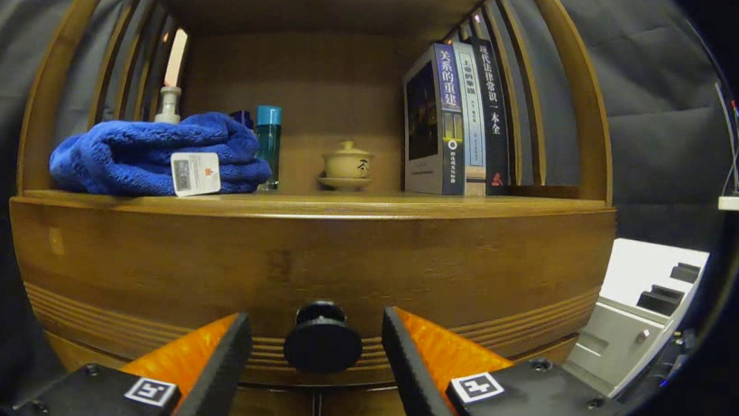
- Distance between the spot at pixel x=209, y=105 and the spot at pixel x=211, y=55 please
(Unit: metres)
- Around 0.139 m.
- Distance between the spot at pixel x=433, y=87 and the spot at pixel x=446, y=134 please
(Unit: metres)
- Around 0.089 m.
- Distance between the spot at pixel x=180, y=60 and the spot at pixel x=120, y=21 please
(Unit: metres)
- Around 0.234 m.
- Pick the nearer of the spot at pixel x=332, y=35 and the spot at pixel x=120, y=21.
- The spot at pixel x=120, y=21.
